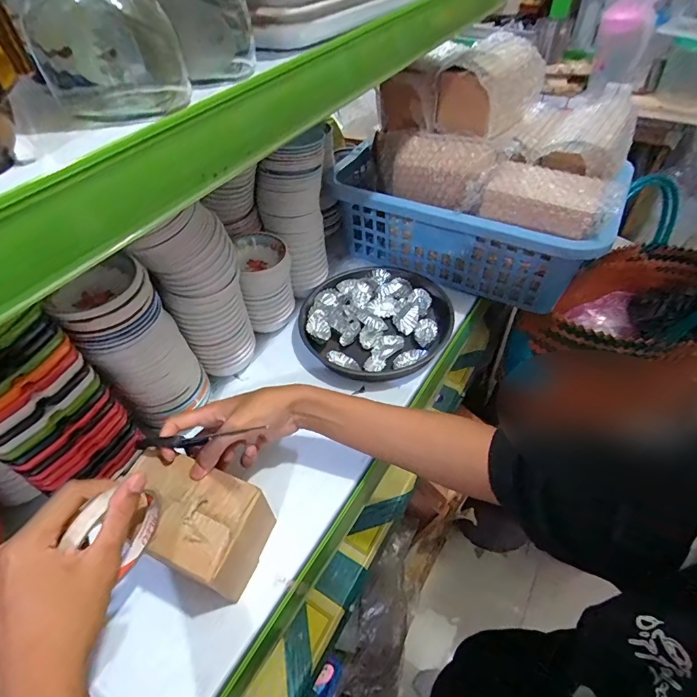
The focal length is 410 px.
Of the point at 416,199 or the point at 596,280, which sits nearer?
the point at 416,199

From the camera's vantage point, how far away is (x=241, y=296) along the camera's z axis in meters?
0.520

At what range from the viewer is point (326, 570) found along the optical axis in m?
0.529

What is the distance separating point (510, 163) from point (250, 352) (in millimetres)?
436

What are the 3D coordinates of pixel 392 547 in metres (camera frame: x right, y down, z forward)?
(0.090, 0.401, 0.832)

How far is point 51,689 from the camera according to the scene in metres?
0.233

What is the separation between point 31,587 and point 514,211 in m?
0.583

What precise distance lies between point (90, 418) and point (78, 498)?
121mm

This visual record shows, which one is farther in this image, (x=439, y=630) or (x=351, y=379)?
(x=439, y=630)

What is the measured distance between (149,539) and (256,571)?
0.114m

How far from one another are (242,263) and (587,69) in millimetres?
1725

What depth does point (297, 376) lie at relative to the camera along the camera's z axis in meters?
0.574

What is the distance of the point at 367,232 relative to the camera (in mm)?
674

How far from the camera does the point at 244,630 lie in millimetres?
381

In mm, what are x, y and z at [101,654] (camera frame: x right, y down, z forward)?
(-220, 273, 369)

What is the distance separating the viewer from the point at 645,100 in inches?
54.04

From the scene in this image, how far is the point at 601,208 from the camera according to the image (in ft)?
1.582

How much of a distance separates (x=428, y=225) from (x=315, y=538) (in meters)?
0.433

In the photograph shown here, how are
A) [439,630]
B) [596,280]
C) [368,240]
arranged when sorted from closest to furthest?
[368,240] → [596,280] → [439,630]

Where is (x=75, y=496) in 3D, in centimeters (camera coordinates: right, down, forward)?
(-19.2, 10.4, 29.0)

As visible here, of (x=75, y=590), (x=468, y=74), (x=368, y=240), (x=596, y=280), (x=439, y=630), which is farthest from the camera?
(x=439, y=630)

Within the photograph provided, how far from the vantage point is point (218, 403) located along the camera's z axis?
42.4 centimetres

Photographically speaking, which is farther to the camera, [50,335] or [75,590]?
[50,335]
